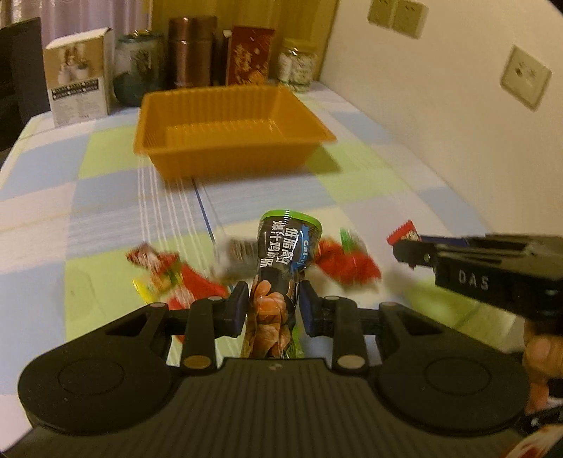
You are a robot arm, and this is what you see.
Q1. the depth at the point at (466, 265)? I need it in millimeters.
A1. 114mm

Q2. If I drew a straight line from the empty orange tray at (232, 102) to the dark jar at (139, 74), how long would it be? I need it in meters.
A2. 0.217m

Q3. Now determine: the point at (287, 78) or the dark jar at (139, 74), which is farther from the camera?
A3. The point at (287, 78)

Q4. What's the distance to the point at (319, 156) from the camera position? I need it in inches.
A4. 17.0in

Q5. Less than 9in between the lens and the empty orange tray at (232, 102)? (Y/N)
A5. N

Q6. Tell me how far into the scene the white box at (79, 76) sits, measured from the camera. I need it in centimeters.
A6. 34.1cm

